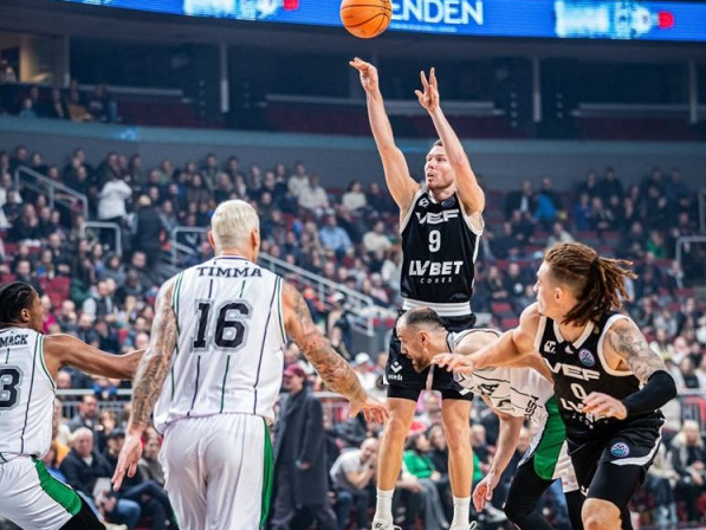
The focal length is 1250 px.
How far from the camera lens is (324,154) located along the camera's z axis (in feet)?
92.5

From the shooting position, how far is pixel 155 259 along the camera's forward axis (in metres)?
21.3

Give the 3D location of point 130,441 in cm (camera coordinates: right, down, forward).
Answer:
(-113, 90, 640)

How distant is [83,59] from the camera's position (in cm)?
2682

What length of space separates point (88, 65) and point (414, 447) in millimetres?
15006

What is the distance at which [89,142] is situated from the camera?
25.3 meters

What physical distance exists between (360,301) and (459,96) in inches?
370

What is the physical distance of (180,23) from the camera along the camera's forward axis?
2455 cm

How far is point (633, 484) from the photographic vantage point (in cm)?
702

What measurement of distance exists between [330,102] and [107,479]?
55.3 ft

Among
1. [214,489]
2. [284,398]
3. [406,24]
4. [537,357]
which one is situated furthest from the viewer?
[406,24]

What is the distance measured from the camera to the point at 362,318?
22.0 metres

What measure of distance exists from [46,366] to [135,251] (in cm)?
1373

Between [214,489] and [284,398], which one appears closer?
[214,489]

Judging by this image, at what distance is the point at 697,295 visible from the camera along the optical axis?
87.0 ft

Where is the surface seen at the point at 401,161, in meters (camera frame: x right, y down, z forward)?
(0.36, -0.76, 9.25)

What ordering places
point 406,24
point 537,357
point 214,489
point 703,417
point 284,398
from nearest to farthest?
point 214,489 < point 537,357 < point 284,398 < point 703,417 < point 406,24

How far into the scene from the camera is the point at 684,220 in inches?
1067

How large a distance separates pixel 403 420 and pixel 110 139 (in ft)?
57.9

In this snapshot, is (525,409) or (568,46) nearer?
(525,409)

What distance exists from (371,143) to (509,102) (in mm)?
3769

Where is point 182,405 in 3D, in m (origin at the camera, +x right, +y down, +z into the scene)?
(-0.88, 0.73, 6.50)

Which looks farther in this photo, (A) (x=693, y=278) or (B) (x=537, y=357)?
(A) (x=693, y=278)
